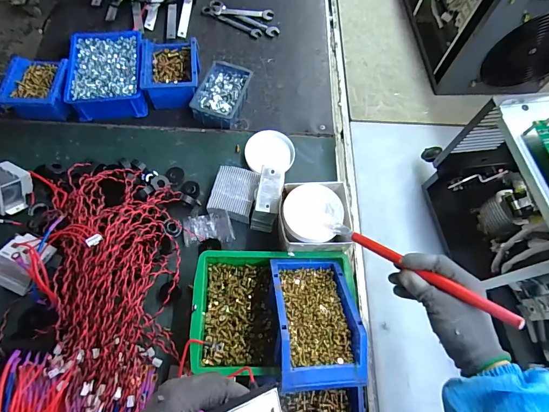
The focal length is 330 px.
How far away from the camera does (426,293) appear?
385mm

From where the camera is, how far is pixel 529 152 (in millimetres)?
447

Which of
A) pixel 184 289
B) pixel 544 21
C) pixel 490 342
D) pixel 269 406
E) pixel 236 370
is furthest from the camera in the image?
pixel 544 21

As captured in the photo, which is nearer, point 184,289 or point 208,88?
point 184,289

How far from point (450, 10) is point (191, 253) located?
2.572 ft

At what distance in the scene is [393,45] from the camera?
0.851m

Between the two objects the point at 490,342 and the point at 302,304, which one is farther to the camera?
the point at 302,304

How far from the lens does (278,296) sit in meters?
0.473

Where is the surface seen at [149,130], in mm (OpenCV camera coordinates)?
(-264, -159, 697)

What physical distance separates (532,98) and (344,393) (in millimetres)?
508

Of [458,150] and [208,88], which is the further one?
[208,88]

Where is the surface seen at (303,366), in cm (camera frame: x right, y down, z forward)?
(3.8, 20.9, 43.5)

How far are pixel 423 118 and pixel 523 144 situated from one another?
13.31 inches

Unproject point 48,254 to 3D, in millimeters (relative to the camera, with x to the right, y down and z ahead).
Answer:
(-368, 79, 536)

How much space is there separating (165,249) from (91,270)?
0.131 meters

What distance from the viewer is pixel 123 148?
66.9cm

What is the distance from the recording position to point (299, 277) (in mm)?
525

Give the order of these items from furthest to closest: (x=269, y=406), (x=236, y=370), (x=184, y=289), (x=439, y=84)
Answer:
1. (x=439, y=84)
2. (x=184, y=289)
3. (x=236, y=370)
4. (x=269, y=406)

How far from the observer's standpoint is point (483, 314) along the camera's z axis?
0.354 m

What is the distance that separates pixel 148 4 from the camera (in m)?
0.820

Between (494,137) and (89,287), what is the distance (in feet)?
2.181

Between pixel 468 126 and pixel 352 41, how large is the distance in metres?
0.437

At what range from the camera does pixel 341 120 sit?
0.762 m
